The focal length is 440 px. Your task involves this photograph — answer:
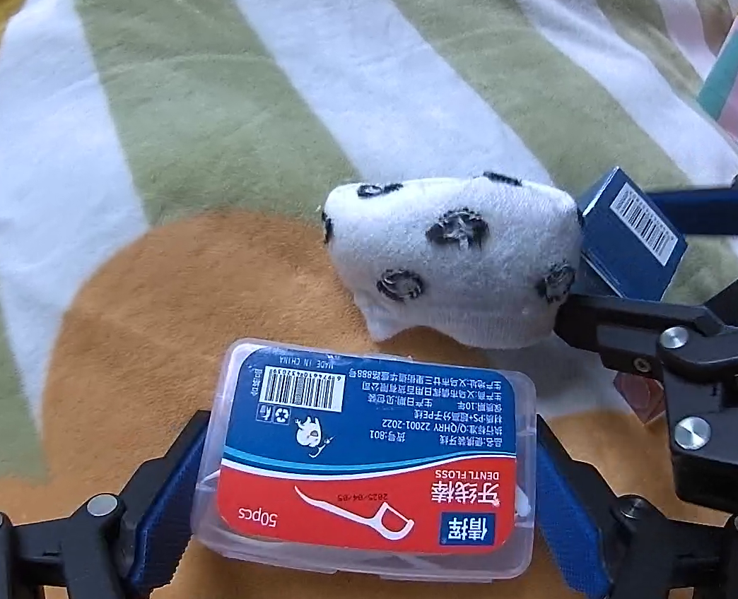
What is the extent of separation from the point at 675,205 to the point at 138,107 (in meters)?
0.201

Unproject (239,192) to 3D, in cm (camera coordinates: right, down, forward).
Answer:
(-4.1, -3.5, 13.3)

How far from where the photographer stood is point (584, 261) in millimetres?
113

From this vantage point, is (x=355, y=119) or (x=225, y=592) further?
(x=355, y=119)

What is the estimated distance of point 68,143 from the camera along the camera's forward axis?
13.0 cm

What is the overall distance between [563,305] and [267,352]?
3.07 inches

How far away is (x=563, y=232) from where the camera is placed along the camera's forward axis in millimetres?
97

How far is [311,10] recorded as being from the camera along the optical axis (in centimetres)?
16.4

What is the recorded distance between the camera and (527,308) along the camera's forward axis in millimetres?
103

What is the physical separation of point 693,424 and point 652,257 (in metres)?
0.068

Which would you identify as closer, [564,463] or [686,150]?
[564,463]

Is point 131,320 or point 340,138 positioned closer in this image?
point 131,320

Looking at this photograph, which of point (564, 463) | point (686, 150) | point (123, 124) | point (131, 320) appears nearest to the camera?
point (564, 463)

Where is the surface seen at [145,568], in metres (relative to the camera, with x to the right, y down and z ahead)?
(-0.041, 0.049, 0.061)

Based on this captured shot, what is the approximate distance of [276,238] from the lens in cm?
13.0

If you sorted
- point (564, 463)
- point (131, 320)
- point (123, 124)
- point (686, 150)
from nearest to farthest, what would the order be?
point (564, 463)
point (131, 320)
point (123, 124)
point (686, 150)

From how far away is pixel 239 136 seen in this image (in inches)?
5.54

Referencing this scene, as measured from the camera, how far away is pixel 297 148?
5.59 inches

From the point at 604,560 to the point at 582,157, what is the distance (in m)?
0.150

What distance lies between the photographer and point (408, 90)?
158 mm

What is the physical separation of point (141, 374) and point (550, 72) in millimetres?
208

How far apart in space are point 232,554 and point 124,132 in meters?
0.144

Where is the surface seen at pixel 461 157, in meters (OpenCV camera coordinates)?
(0.033, -0.051, 0.149)
